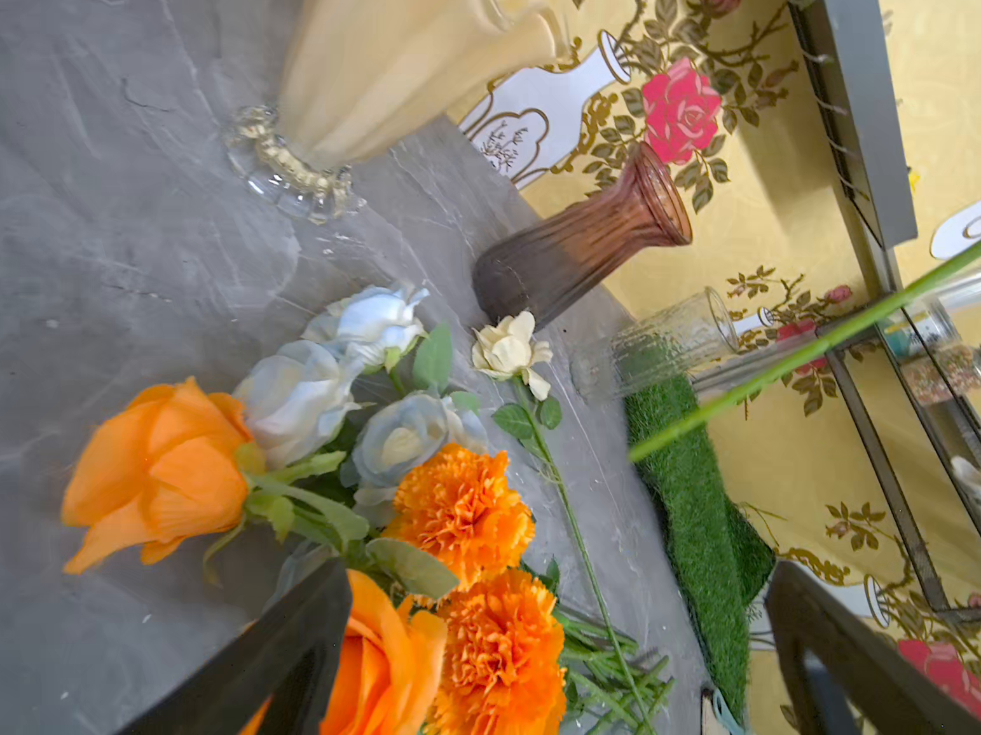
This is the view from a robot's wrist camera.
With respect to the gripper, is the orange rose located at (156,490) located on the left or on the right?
left
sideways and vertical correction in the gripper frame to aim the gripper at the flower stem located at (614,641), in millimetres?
right 60 millimetres, then down 339 millimetres
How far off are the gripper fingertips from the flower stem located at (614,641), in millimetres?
around 389 millimetres
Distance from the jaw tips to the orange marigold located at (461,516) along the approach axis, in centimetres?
around 8.8 centimetres
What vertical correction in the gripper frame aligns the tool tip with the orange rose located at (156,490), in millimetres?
down 33 millimetres
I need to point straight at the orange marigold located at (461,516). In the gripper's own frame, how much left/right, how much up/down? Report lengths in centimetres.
left 4.4 centimetres, then down 7.8 centimetres
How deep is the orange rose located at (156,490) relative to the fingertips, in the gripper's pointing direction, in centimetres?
around 5.9 centimetres
